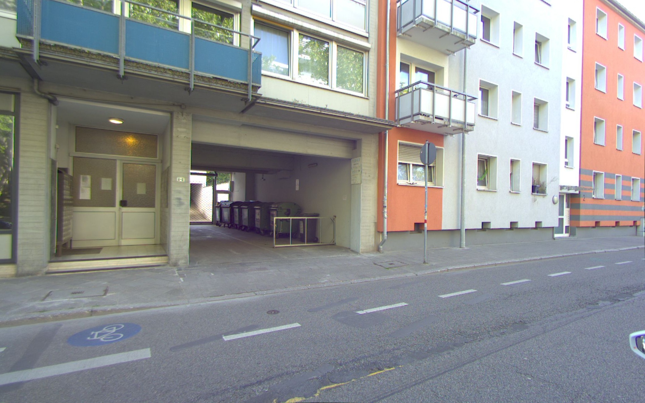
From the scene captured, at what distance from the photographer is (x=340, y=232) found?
1118cm

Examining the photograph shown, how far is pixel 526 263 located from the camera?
9219mm

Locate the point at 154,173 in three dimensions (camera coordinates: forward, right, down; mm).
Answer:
(9435, -4881, -833)

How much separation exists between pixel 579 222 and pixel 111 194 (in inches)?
807

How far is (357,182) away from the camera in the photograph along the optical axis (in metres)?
10.1

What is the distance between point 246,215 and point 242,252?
287 inches

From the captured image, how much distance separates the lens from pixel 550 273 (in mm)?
7820

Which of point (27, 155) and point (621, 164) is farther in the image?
point (621, 164)

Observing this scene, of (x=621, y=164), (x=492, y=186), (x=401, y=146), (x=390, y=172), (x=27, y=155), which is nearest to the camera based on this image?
(x=27, y=155)

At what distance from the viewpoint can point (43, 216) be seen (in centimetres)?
643

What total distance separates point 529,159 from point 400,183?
7778 millimetres

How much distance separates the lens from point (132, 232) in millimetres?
9215

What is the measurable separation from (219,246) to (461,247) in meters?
8.02

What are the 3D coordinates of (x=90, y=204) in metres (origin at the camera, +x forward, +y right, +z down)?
(8.66, -6.15, 0.01)

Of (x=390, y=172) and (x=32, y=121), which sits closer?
(x=32, y=121)

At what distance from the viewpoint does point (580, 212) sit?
1689 centimetres

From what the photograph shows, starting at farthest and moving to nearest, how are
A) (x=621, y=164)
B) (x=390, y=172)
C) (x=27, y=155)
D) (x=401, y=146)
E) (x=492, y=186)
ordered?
(x=621, y=164) > (x=492, y=186) > (x=401, y=146) > (x=390, y=172) > (x=27, y=155)

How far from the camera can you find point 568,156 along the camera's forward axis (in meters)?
16.5

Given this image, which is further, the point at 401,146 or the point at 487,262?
the point at 401,146

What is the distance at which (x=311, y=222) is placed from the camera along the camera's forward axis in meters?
12.3

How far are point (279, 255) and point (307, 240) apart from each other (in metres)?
3.36

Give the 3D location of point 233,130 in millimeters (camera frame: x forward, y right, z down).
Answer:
(8646, -2386, -1846)

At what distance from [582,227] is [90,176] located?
2165 centimetres
